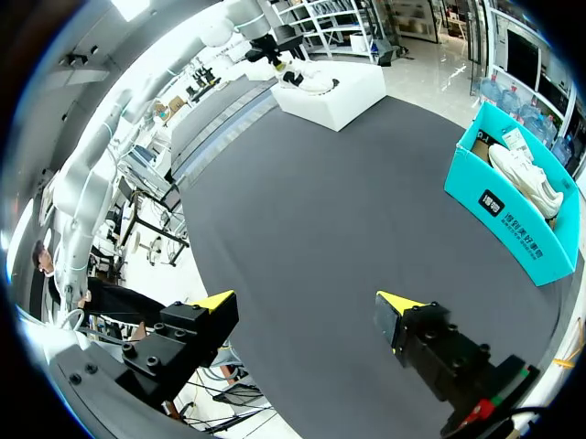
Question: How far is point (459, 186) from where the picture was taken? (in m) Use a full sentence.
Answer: Measured from the camera, point (459, 186) is 0.328 m away.

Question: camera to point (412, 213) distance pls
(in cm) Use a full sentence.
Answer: Along the camera's viewing axis, point (412, 213) is 40.2 cm out.

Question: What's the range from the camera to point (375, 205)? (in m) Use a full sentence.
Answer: Measured from the camera, point (375, 205) is 0.446 m away.

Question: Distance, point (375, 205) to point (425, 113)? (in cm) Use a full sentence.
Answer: Measured in 3D, the distance from point (375, 205) to point (425, 113) is 43.3 cm.

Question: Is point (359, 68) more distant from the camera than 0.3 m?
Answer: yes

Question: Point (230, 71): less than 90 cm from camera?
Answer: no

